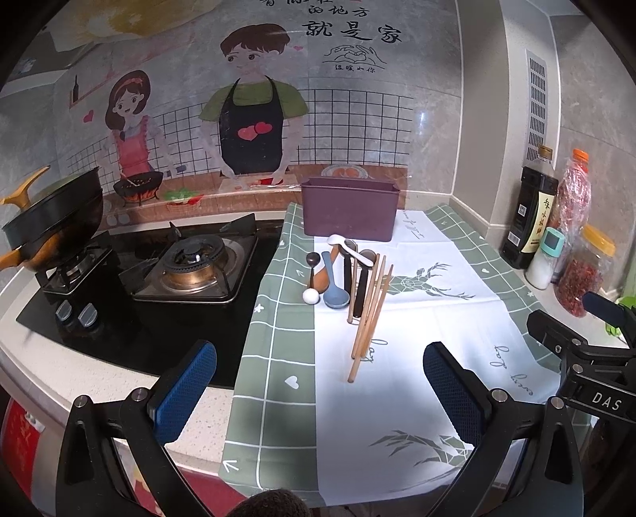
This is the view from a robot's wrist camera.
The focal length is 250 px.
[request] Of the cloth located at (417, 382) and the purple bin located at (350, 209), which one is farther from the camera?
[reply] The purple bin.
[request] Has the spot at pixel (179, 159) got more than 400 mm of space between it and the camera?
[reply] Yes.
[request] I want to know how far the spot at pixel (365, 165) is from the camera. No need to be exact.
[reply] About 569 mm.
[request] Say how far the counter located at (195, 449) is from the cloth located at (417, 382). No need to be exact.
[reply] About 234 mm.
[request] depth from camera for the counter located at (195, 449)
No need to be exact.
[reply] About 160 mm.
